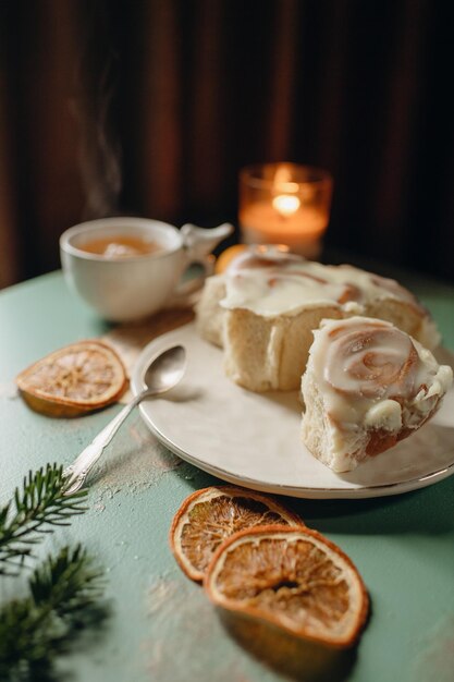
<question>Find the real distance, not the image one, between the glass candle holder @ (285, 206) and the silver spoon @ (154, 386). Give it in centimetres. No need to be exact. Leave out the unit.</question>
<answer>25</answer>
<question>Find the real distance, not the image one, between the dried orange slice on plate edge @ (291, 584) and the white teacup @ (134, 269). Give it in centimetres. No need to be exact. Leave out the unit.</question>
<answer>25</answer>
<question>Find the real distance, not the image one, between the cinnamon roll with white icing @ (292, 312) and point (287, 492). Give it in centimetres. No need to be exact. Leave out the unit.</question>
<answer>12</answer>
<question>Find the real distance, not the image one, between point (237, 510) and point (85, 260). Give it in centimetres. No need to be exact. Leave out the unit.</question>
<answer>21</answer>
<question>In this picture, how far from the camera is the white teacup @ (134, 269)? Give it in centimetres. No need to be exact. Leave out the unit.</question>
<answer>63</answer>
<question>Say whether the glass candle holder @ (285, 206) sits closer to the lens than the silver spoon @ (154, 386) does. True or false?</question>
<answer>false</answer>
